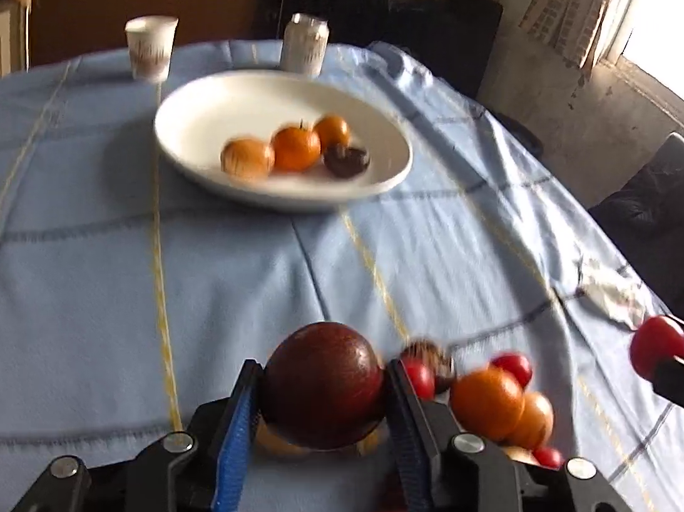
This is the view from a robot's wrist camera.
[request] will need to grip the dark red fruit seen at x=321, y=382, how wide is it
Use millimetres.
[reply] Approx. 35 mm
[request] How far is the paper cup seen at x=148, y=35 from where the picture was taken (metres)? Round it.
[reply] Approx. 0.39 m
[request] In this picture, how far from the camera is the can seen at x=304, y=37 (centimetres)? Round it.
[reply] Approx. 48 cm
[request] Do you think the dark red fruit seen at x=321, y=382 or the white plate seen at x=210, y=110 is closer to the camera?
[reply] The dark red fruit
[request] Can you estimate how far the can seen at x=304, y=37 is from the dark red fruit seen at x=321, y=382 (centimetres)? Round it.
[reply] Approx. 53 cm
